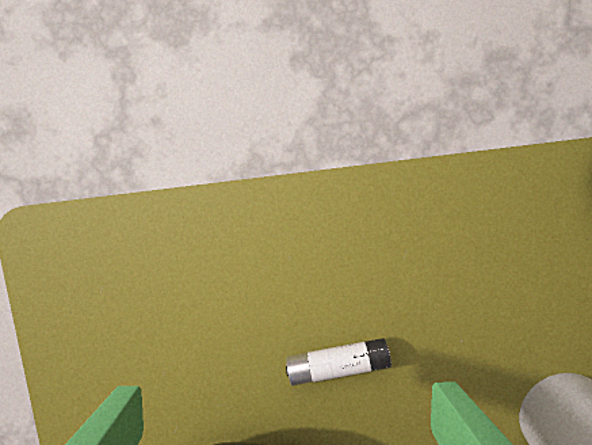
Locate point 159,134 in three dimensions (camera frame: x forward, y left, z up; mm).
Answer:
(198, 67, 42)

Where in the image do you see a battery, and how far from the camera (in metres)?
(337,361), 0.196 metres

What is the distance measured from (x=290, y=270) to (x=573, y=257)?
14.1 cm

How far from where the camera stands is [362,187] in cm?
20.0

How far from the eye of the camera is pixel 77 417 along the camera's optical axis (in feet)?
0.706

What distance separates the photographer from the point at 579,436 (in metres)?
0.169

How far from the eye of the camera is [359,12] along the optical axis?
0.191 m

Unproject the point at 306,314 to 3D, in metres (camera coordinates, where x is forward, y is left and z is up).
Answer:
(0.207, -0.005, -0.047)

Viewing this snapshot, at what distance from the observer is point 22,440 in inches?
8.57

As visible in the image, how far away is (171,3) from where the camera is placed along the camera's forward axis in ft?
0.626

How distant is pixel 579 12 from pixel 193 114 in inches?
7.33

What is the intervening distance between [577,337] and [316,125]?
0.170 meters

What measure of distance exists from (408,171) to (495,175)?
4.2 cm

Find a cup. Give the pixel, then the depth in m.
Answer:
(583, 432), 0.168 m

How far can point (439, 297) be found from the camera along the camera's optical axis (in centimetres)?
20.6

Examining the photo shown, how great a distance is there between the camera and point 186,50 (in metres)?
0.193
